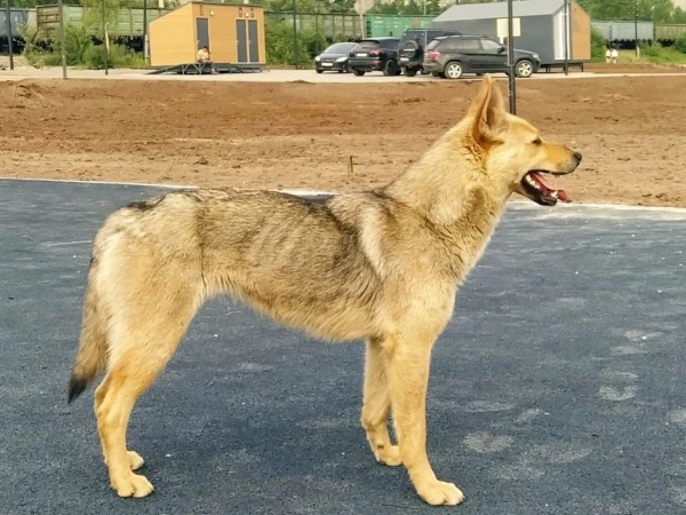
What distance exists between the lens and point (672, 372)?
6.79 m

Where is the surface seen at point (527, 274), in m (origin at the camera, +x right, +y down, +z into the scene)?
(1.61, 0.14, 9.78)

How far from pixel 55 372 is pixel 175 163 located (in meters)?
14.7

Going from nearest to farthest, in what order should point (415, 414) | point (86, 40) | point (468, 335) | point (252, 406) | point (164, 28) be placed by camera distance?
point (415, 414) < point (252, 406) < point (468, 335) < point (164, 28) < point (86, 40)

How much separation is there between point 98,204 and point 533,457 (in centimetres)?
988

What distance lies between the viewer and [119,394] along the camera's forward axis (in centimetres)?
489

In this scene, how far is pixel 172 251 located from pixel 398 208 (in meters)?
1.10

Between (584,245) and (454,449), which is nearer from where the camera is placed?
(454,449)

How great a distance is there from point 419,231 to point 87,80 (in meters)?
39.2

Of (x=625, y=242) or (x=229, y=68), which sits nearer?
(x=625, y=242)

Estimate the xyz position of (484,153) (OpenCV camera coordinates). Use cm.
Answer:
(66, -48, 524)

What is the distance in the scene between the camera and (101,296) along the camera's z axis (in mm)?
4978

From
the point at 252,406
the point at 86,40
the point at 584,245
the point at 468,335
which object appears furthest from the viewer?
the point at 86,40

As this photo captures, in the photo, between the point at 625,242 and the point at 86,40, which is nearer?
the point at 625,242

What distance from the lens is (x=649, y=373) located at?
267 inches

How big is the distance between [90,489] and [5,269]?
5603mm

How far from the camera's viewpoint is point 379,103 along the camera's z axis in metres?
37.6

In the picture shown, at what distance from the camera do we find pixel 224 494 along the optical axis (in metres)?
4.97

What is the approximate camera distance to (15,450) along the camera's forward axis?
5556mm

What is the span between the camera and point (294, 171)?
19.7 metres

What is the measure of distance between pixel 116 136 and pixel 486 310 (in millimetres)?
21477

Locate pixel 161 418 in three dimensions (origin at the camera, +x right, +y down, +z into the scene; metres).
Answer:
(-0.98, 0.86, 6.06)

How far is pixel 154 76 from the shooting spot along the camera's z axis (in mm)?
49600
